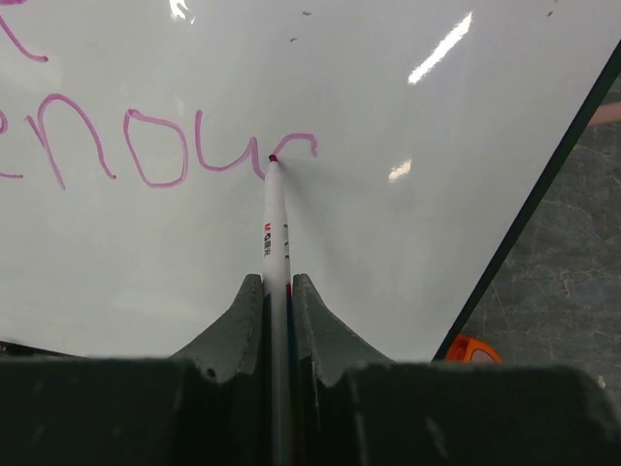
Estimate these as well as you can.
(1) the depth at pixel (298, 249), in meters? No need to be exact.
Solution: Approx. 0.22m.
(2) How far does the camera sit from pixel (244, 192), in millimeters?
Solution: Approx. 203mm.
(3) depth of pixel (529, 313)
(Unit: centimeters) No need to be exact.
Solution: Approx. 36cm.
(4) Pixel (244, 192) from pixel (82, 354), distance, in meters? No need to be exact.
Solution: Approx. 0.20m.
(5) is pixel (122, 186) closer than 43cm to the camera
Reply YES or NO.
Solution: YES.
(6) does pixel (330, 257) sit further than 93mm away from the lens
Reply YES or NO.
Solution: YES.
